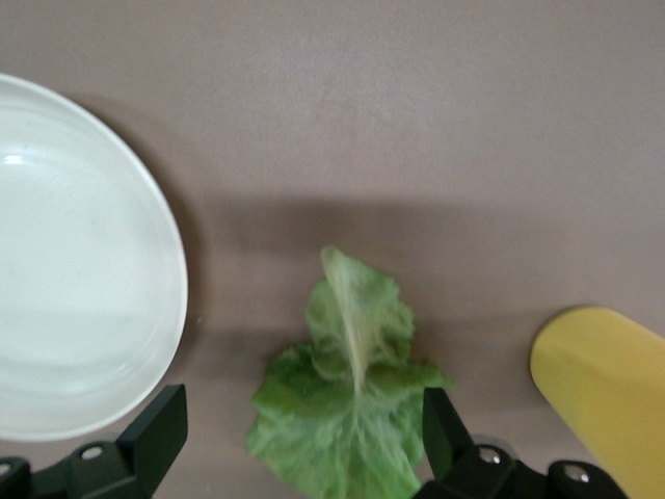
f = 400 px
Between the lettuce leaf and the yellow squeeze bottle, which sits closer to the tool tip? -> the lettuce leaf
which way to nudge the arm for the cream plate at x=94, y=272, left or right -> left
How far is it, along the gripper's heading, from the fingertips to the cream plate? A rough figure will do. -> about 72 mm
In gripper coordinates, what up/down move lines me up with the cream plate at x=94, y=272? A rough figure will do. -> up 39 mm
